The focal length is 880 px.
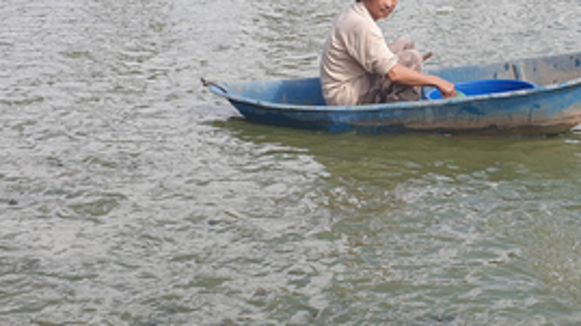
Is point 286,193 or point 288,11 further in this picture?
point 288,11

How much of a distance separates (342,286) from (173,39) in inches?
229

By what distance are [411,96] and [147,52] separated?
3736mm

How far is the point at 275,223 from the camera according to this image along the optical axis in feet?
17.8

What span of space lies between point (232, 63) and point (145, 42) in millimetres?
1281

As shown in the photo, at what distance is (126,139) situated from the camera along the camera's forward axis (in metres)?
6.89

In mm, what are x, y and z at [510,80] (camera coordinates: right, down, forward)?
(1709, -635, 6671)

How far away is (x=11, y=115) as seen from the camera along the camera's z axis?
7.38 metres

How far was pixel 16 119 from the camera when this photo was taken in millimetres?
7281

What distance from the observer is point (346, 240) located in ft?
17.0

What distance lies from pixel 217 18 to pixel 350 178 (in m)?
5.44

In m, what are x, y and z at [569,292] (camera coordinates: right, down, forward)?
(1.46, 0.69, 4.50)

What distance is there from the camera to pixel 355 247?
16.8ft

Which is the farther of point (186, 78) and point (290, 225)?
point (186, 78)

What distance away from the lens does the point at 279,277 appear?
15.7 ft

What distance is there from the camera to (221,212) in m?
5.60

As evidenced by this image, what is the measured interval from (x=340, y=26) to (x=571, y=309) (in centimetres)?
285

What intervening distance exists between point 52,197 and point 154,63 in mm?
3385

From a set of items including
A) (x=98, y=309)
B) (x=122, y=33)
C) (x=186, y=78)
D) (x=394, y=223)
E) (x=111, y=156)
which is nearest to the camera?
(x=98, y=309)

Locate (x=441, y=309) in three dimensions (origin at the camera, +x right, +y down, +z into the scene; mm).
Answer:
(759, 737, 4402)

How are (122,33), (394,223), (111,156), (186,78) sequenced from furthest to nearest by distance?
(122,33) → (186,78) → (111,156) → (394,223)

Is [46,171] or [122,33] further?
[122,33]

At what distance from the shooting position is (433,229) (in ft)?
17.3
